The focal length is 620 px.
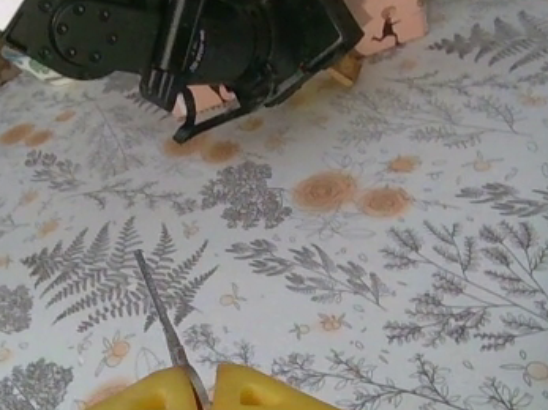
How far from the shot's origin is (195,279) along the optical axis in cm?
38.0

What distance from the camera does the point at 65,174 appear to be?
1.699 ft

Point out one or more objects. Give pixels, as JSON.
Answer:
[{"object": "key", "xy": [166, 325]}]

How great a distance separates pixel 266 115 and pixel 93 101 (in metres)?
0.21

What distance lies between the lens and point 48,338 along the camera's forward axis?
1.214 feet

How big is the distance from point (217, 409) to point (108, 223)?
15.29 inches

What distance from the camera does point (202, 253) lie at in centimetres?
39.9

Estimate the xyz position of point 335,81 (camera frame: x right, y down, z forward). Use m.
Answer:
(0.051, -0.105, 0.528)

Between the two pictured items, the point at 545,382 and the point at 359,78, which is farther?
the point at 359,78

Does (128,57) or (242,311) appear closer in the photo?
(128,57)

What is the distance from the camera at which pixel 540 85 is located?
0.45 meters

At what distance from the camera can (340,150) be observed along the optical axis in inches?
17.65

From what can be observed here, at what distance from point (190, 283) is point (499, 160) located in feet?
0.68

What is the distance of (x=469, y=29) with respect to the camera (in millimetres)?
540

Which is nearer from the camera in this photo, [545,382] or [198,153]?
[545,382]

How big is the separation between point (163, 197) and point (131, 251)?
0.06 metres

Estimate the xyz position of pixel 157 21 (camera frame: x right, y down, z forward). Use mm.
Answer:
(-64, -101, 330)

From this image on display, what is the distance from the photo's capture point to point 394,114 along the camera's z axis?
46.8cm
